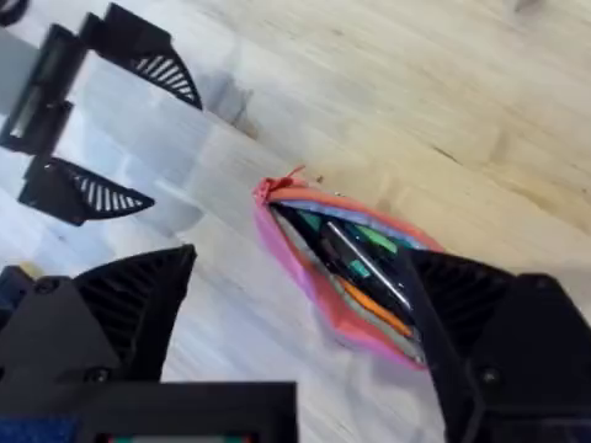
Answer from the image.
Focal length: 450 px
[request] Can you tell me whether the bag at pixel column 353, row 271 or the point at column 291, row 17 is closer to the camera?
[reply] The bag at pixel column 353, row 271.
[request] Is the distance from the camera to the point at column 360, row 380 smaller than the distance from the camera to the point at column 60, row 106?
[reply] No.
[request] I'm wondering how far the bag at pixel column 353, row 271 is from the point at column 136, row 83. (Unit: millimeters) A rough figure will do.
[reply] 349 mm.
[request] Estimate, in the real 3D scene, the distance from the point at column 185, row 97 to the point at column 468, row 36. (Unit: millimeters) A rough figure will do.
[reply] 283 mm.
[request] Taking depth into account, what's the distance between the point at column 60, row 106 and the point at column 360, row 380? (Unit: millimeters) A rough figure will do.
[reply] 358 mm.
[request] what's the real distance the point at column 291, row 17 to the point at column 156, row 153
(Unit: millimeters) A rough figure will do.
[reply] 216 mm.
